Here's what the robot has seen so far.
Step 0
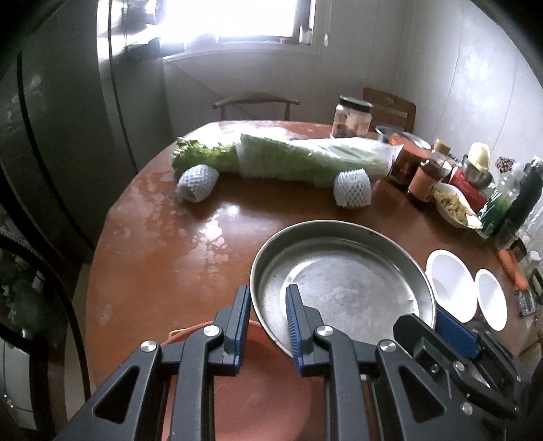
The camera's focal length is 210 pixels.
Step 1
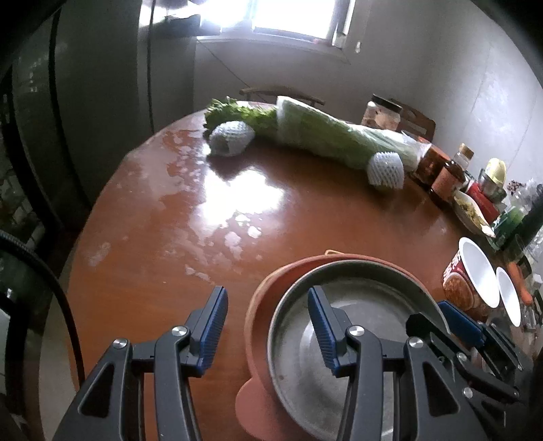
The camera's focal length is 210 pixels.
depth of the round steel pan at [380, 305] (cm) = 15
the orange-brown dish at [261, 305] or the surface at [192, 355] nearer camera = surface at [192, 355]
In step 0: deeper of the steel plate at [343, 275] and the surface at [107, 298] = surface at [107, 298]
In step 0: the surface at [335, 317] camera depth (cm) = 14
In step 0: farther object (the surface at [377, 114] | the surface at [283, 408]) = surface at [377, 114]
